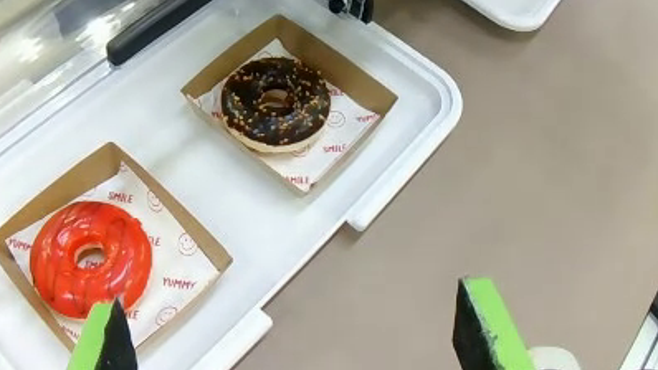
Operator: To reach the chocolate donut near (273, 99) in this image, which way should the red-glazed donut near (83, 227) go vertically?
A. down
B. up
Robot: B.
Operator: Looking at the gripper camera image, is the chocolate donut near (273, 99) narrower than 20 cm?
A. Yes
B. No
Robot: A.
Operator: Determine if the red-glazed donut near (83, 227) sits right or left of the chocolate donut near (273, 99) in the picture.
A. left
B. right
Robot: A.
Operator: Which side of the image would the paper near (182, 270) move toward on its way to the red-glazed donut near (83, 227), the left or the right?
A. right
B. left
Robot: B.
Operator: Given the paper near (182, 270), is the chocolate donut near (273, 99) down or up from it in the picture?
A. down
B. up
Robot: B.
